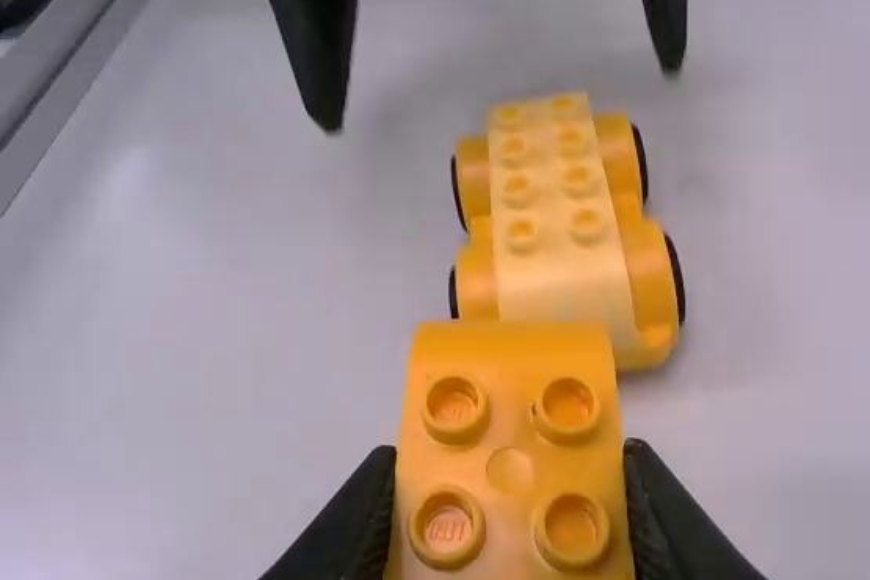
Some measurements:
Camera frame vertical offset sign from the gripper axis for the studded orange block at <511, 469> - Up
